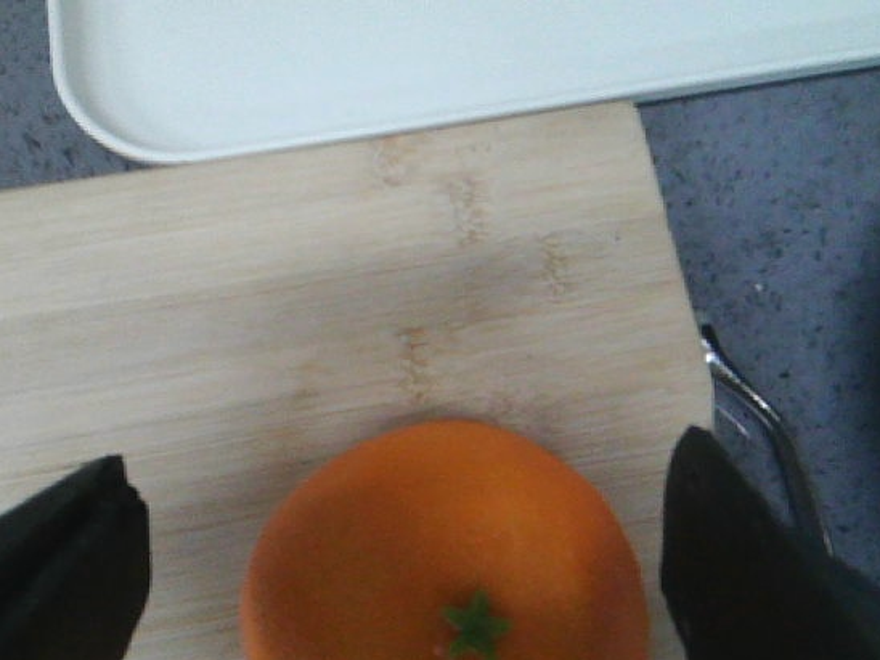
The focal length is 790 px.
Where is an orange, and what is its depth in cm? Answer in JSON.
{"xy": [447, 619], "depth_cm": 12.3}
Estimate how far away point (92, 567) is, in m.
0.087
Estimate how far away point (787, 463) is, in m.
0.196
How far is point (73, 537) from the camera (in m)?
0.086
